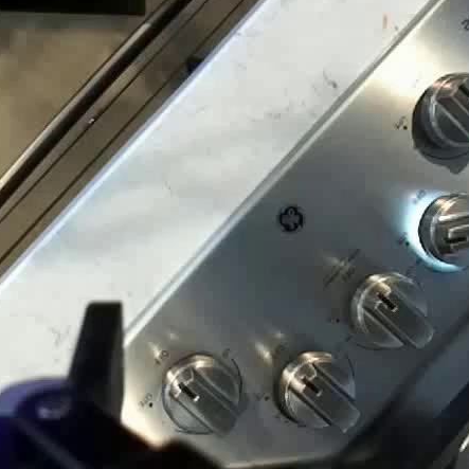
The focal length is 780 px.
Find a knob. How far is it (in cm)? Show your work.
Pixel: (318, 406)
Opposite edges: (279, 385), (354, 394)
Span in pixels = √((354 − 279)² + (394 − 385)²) = 76 px
Physical span ≈ 4.2 cm
Depth = focal length × physical span / span in pixels = 780 × 4.2 / 76 = 43.1 cm
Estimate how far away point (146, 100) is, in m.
0.492
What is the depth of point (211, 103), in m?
0.443
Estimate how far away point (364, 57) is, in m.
0.456
